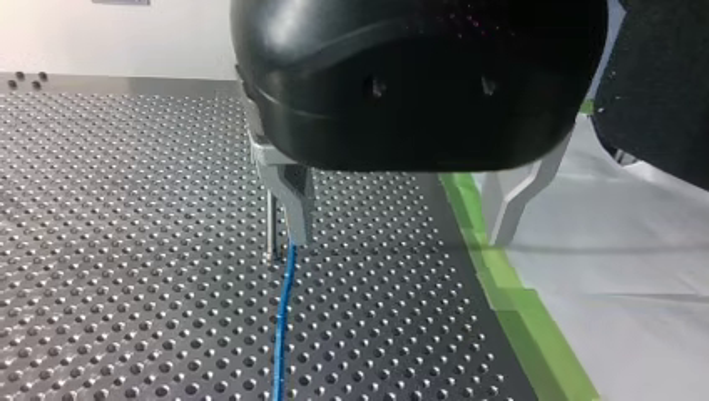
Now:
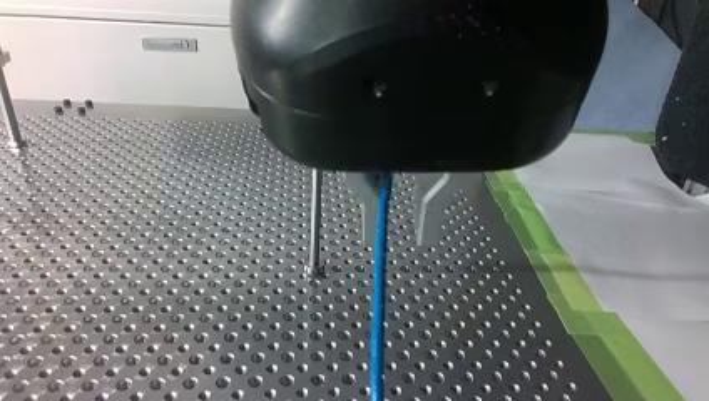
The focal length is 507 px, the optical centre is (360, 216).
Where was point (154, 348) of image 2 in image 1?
[130, 336]
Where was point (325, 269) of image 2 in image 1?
[282, 255]
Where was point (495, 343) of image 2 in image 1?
[429, 319]
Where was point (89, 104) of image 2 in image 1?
[43, 76]
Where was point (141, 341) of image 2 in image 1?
[118, 330]
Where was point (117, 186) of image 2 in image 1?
[82, 171]
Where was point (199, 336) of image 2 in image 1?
[170, 323]
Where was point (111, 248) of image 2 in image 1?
[81, 238]
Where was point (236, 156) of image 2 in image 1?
[195, 134]
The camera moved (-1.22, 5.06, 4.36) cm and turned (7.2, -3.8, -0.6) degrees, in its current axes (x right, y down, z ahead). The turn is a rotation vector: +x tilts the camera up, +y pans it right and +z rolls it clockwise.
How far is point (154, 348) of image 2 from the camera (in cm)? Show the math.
Match in image 1: (130, 336)
Lens distortion: small
Corrected for the turn = (130, 336) rotated by (-7.2, 3.8, 0.6) degrees = (160, 399)
Shift in y = 399 - 348 = 51 px
Pixels from centre = 399 - 216 = 183 px
Depth = (focal length × move down - pixels from centre × move ahead) / shift = (507 × 5.06 - 183 × 4.36) / 51 = (2565.42 - 797.88) / 51 = 1767.54 / 51 = 34.7 cm
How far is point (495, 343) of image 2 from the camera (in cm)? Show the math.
Match in image 1: (429, 319)
Lens distortion: small
Corrected for the turn = (429, 319) rotated by (-7.2, 3.8, 0.6) degrees = (465, 390)
Shift in y = 390 - 343 = 47 px
Pixels from centre = 390 - 216 = 174 px
Depth = (focal length × move down - pixels from centre × move ahead) / shift = (507 × 5.06 - 174 × 4.36) / 47 = (2565.42 - 758.64) / 47 = 1806.78 / 47 = 38.4 cm
